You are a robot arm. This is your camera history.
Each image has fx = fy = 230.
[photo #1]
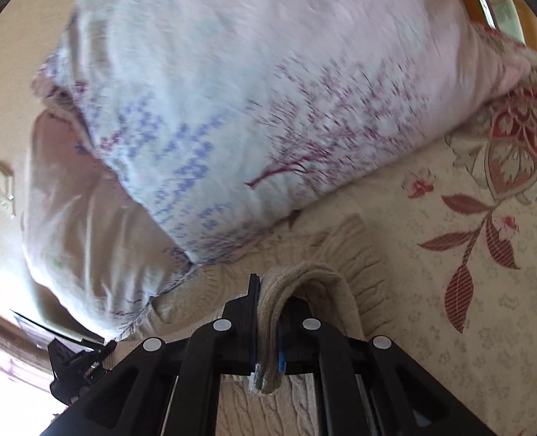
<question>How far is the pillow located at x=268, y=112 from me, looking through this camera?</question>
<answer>~12.5 centimeters</answer>
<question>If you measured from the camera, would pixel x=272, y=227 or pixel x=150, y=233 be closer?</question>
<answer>Pixel x=272, y=227</answer>
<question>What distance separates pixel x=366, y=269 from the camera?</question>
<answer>~12.3 centimeters</answer>
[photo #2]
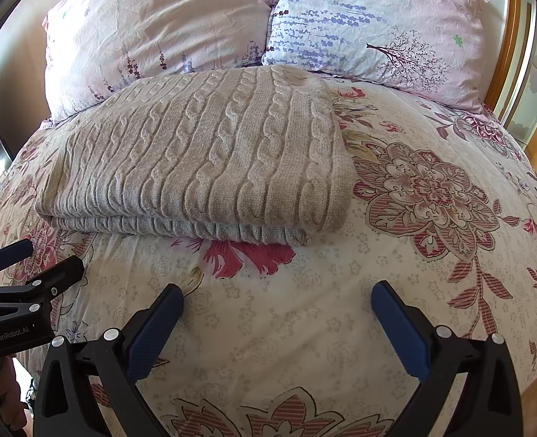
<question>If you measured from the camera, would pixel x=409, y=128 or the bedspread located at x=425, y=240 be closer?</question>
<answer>The bedspread located at x=425, y=240</answer>
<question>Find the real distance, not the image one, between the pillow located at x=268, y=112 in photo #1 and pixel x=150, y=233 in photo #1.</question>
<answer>~21.0 centimeters</answer>
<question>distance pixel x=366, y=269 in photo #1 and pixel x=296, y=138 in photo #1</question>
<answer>~8.8 centimeters</answer>
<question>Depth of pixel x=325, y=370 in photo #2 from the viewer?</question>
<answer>~8.0 centimeters</answer>
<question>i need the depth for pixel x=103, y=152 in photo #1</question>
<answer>~18.5 centimeters</answer>
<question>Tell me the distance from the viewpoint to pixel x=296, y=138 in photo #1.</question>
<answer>~13.2 centimeters</answer>
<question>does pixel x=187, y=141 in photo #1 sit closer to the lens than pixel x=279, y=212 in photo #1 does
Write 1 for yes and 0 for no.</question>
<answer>1</answer>
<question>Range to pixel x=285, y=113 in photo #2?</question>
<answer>~12.9 centimeters</answer>
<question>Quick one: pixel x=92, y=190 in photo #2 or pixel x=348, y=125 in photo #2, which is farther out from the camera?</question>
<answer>Pixel x=348, y=125 in photo #2</answer>
